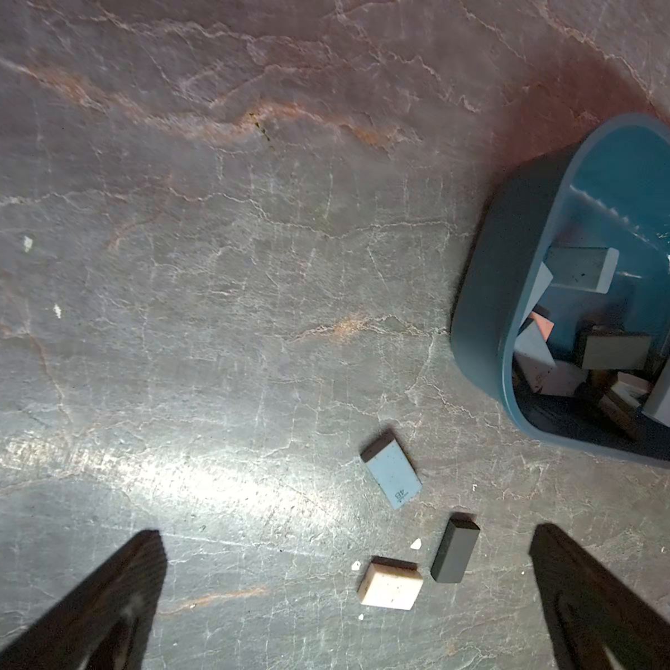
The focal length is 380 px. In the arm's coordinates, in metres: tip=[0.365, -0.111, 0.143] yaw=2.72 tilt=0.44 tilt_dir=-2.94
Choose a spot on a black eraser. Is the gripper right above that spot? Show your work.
Black eraser: pixel (460, 534)
Going straight down, the gripper lands at: (264, 378)
Error right in the image ≈ 0.137 m
Error up in the image ≈ -0.129 m
Image right, in the arm's axes = (cos(yaw), sin(yaw)) = (cos(2.72), sin(2.72)) = (-0.912, 0.409)
Image up, in the arm's axes = (-sin(yaw), cos(yaw)) = (-0.409, -0.912)
Move = error right × image right + error up × image up = 0.137 × (-0.912, 0.409) + (-0.129) × (-0.409, -0.912) = (-0.072, 0.174) m
Target = tip + move = (0.365, -0.111) + (-0.072, 0.174) = (0.293, 0.063) m
Length of the move = √((-0.072)² + 0.174²) = 0.188 m
Lined up (within 0.02 m)? 0.188 ≥ 0.02, so no
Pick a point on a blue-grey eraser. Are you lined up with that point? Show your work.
Blue-grey eraser: pixel (390, 468)
Going straight down, the gripper lands at: (264, 378)
Error right in the image ≈ 0.077 m
Error up in the image ≈ -0.064 m
Image right, in the arm's axes = (cos(yaw), sin(yaw)) = (cos(2.72), sin(2.72)) = (-0.912, 0.409)
Image up, in the arm's axes = (-sin(yaw), cos(yaw)) = (-0.409, -0.912)
Move = error right × image right + error up × image up = 0.077 × (-0.912, 0.409) + (-0.064) × (-0.409, -0.912) = (-0.044, 0.090) m
Target = tip + move = (0.365, -0.111) + (-0.044, 0.090) = (0.321, -0.021) m
Length of the move = √((-0.044)² + 0.090²) = 0.100 m
Lined up (within 0.02 m)? 0.100 ≥ 0.02, so no
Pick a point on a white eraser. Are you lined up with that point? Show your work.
White eraser: pixel (390, 587)
Going straight down, the gripper lands at: (264, 378)
Error right in the image ≈ 0.079 m
Error up in the image ≈ -0.153 m
Image right, in the arm's axes = (cos(yaw), sin(yaw)) = (cos(2.72), sin(2.72)) = (-0.912, 0.409)
Image up, in the arm's axes = (-sin(yaw), cos(yaw)) = (-0.409, -0.912)
Move = error right × image right + error up × image up = 0.079 × (-0.912, 0.409) + (-0.153) × (-0.409, -0.912) = (-0.009, 0.172) m
Target = tip + move = (0.365, -0.111) + (-0.009, 0.172) = (0.356, 0.061) m
Length of the move = √((-0.009)² + 0.172²) = 0.172 m
Lined up (within 0.02 m)? 0.172 ≥ 0.02, so no
